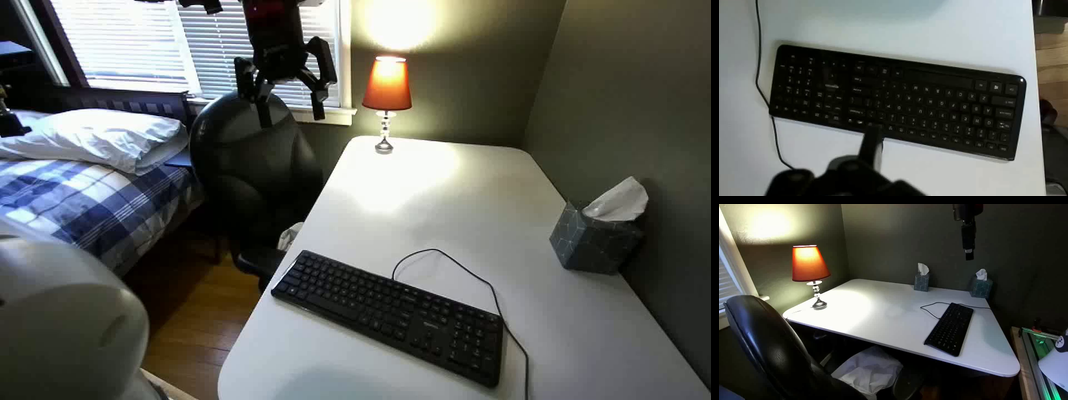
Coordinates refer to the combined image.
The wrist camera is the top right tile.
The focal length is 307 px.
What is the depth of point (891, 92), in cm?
53.3
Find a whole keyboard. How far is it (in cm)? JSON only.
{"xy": [902, 99], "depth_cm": 52.9}
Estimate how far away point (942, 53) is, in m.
0.52
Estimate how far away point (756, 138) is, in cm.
62.6
